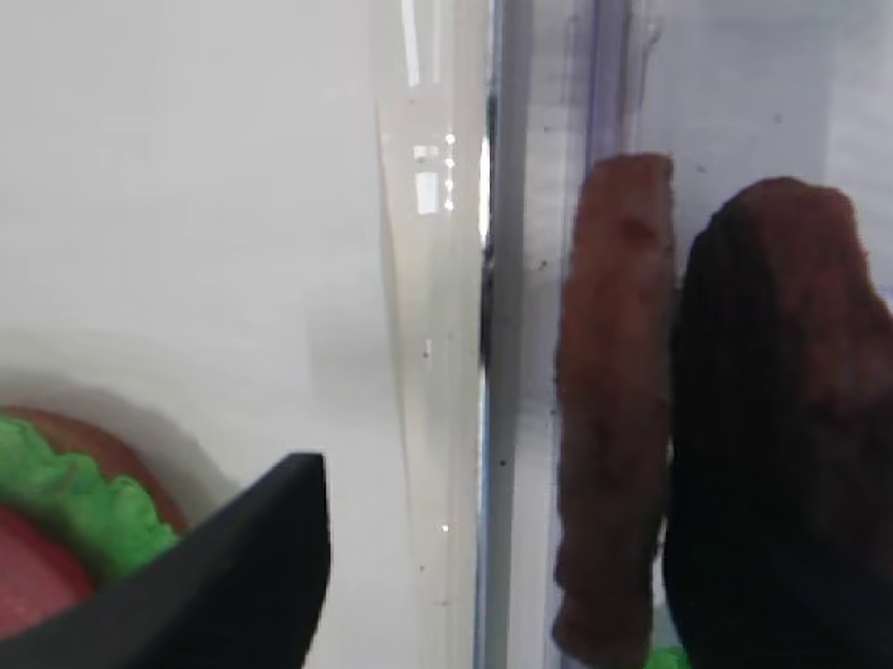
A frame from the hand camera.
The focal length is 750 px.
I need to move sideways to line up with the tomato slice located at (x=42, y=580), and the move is 104 mm to the left.
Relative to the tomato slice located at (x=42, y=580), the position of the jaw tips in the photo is higher.
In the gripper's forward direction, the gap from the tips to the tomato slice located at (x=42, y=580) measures 38 mm.
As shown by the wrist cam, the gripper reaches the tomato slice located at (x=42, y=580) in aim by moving down.
